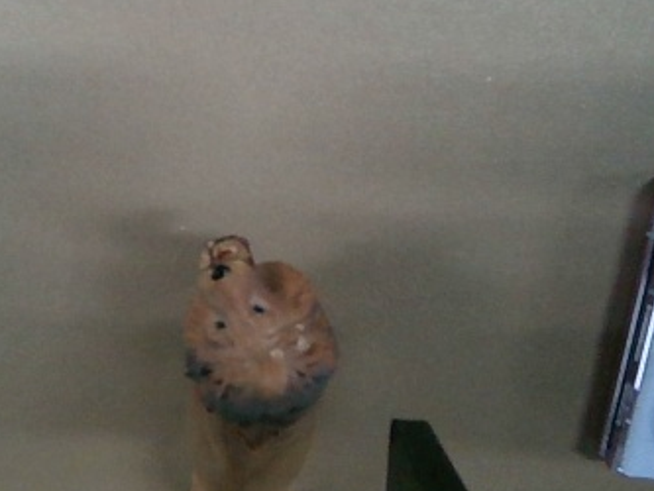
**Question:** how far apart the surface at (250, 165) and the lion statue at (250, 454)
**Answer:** 0.074 m

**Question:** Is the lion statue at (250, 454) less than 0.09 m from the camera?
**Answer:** No

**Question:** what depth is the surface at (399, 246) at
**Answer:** 0.213 m

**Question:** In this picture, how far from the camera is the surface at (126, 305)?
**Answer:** 0.211 m

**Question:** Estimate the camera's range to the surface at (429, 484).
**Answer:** 0.132 m

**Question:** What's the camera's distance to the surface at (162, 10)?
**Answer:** 0.190 m

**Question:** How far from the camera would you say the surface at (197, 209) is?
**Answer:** 0.206 m

